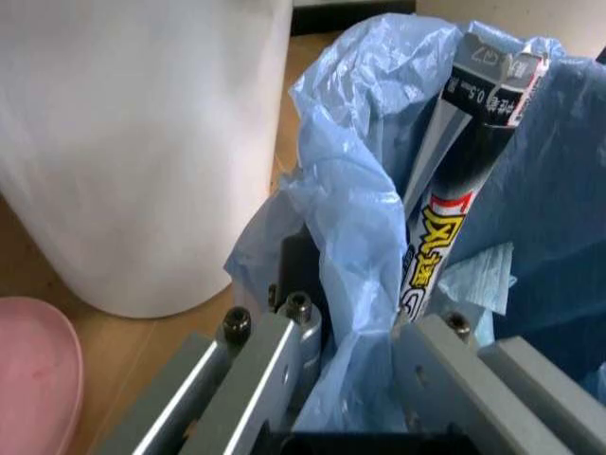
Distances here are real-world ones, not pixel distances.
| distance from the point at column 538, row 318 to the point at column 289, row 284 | 18.7 cm. |
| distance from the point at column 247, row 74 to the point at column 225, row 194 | 10.7 cm. |
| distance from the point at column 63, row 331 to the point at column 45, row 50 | 27.2 cm. |
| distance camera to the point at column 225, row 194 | 34.0 cm. |
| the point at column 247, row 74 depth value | 27.1 cm. |
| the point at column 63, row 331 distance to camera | 36.5 cm. |
